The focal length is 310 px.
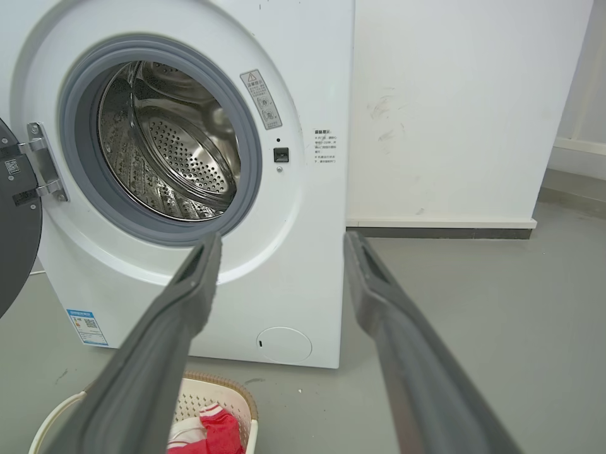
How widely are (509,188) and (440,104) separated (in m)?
0.370

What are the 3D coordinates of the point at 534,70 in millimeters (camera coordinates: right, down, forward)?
(638, -433, 888)

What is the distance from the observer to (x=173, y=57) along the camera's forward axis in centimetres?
40.5

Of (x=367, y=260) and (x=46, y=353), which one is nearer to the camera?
(x=367, y=260)

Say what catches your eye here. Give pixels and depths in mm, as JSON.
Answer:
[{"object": "door", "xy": [1, 265], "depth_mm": 442}]

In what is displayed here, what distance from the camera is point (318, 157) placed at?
44.3 cm

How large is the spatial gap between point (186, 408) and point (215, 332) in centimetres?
14.8

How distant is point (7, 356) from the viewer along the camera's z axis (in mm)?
717

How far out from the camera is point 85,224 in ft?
1.829

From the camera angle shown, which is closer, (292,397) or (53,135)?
(53,135)

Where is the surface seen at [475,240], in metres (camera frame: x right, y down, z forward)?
(0.596, 0.047, 1.140)

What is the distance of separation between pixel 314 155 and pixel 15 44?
463mm

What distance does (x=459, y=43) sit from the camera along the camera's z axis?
868 millimetres

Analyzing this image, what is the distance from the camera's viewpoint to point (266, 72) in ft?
1.350

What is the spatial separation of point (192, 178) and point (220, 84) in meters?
0.517

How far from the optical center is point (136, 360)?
0.208 ft

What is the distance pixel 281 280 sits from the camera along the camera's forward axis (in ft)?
1.829

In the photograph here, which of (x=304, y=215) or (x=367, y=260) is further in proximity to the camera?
(x=304, y=215)
